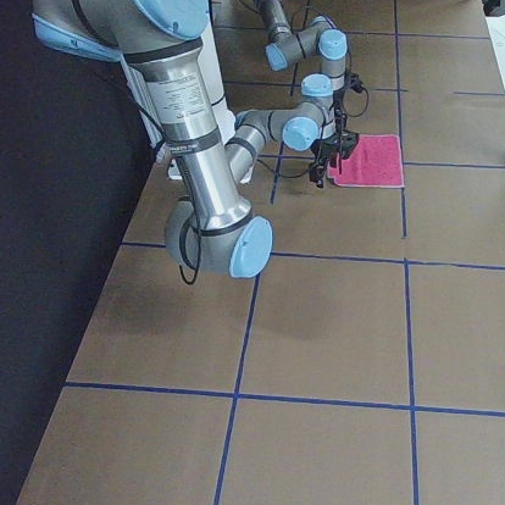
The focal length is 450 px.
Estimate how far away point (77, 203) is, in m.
1.187
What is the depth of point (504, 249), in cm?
125.8
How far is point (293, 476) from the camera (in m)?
0.925
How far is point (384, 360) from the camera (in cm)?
106.9
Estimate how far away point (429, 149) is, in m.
1.499
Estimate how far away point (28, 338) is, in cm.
104.0
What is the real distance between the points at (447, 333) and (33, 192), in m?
1.007
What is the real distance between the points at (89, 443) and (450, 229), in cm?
105.2
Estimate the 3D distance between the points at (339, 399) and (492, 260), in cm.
58.0
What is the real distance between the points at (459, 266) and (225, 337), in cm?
64.8
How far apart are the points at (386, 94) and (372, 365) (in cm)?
108.1
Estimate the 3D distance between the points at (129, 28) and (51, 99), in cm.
55.7
